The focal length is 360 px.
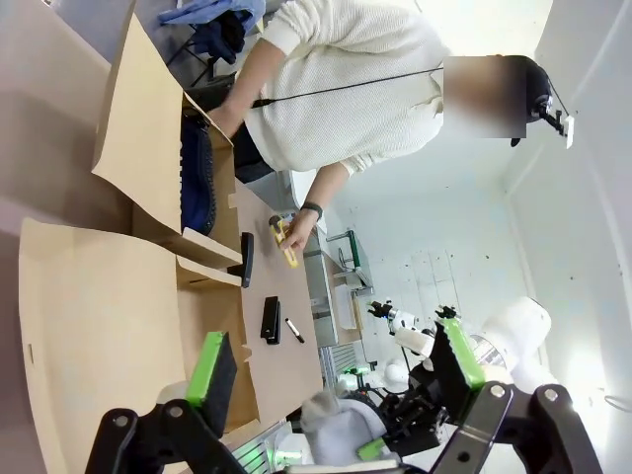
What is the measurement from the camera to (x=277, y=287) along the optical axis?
3.268ft

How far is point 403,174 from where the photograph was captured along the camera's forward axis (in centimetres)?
362.0

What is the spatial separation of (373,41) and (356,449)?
819 mm

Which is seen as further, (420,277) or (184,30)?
(420,277)

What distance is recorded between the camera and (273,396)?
2.568 ft

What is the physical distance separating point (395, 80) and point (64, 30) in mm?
721

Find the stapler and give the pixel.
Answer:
[270,320]

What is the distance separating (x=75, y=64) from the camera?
36.4cm

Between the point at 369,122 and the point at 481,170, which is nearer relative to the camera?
the point at 369,122

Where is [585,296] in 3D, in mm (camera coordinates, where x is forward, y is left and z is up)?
(2354, -2228, -451)

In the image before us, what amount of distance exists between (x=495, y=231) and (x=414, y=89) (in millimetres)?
3324

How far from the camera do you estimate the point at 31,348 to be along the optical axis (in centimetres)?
20.2

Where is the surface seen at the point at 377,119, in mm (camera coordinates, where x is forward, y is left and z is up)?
(870, -158, 312)

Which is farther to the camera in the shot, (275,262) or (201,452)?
(275,262)

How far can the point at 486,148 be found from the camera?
3291mm

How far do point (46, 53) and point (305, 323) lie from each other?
104.2cm

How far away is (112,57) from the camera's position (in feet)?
4.730

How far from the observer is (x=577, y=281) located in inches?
97.39

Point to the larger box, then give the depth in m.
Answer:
(103, 327), 0.274 m
